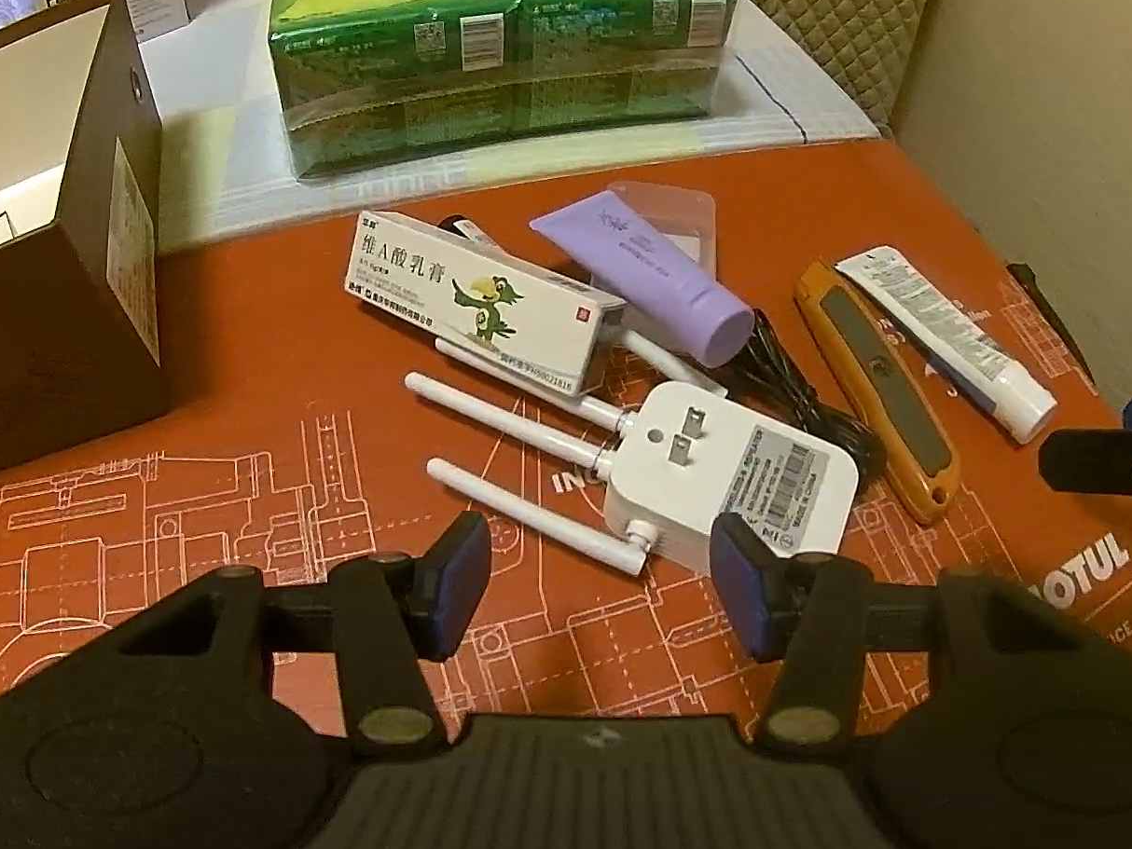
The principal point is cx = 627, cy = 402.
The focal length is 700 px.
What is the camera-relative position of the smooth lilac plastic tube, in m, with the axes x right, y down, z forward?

-0.001, -0.055, 0.302

